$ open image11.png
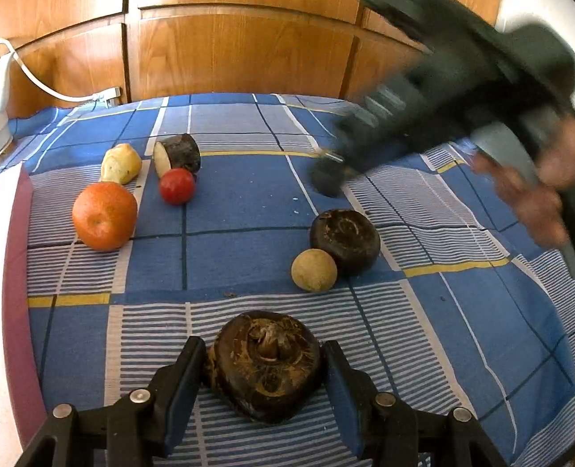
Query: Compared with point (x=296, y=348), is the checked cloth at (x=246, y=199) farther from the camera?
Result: Yes
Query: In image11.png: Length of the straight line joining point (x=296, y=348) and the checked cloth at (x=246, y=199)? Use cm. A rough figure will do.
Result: 13 centimeters
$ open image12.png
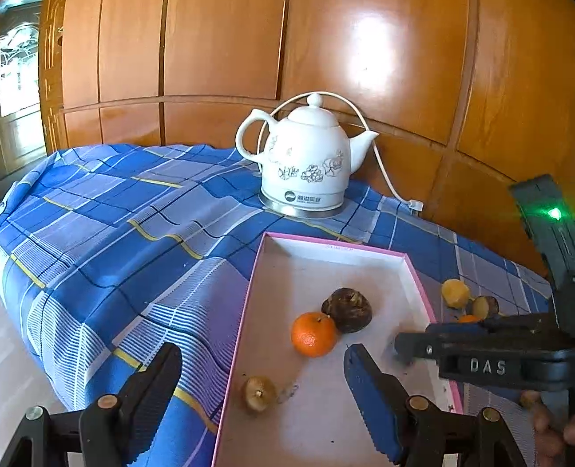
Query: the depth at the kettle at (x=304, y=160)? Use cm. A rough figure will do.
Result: 40 centimeters
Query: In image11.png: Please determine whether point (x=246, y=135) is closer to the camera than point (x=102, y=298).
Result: No
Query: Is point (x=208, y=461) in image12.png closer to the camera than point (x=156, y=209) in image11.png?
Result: Yes
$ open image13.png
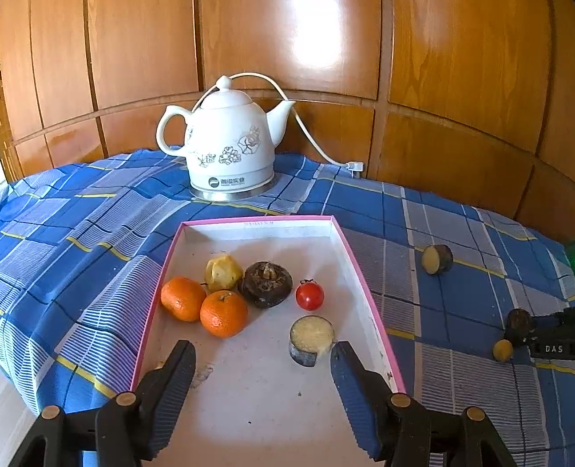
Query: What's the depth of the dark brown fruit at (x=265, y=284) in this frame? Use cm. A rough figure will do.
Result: 24 centimeters
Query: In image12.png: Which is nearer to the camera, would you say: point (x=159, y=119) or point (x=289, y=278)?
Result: Point (x=289, y=278)
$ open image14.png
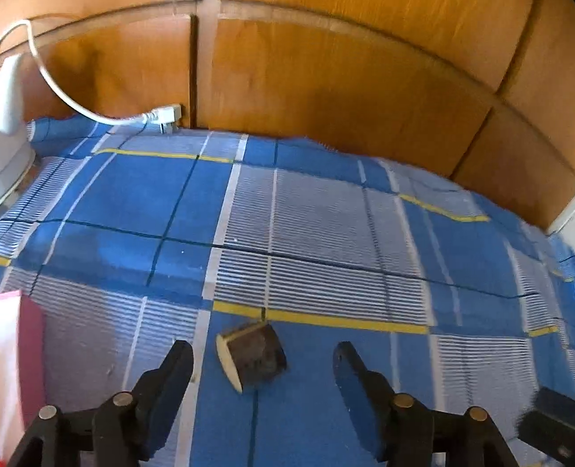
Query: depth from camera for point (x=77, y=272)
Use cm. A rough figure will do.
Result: 15 centimeters
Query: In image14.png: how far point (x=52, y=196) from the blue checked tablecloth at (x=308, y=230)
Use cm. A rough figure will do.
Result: 25 centimeters
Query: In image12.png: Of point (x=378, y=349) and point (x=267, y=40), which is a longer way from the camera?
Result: Point (x=267, y=40)
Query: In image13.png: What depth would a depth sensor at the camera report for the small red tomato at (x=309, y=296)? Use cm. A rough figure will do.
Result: 24 centimeters
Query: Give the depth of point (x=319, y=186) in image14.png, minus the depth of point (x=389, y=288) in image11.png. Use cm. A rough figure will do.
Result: 10 centimeters
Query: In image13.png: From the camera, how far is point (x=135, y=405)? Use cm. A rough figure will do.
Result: 6 centimeters
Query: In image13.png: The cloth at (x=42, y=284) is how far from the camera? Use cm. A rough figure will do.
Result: 25 centimeters
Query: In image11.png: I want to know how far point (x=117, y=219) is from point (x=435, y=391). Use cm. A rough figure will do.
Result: 20 centimeters
